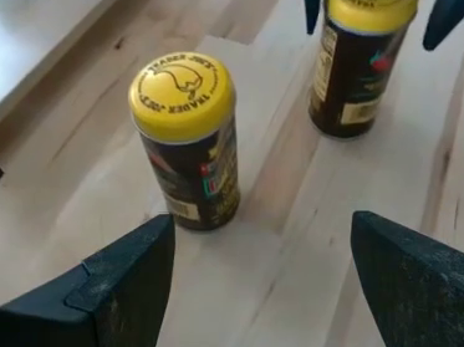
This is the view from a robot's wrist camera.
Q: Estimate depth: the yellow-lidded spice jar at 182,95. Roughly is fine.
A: 18 cm
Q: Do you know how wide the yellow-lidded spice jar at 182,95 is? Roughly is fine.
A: 4 cm
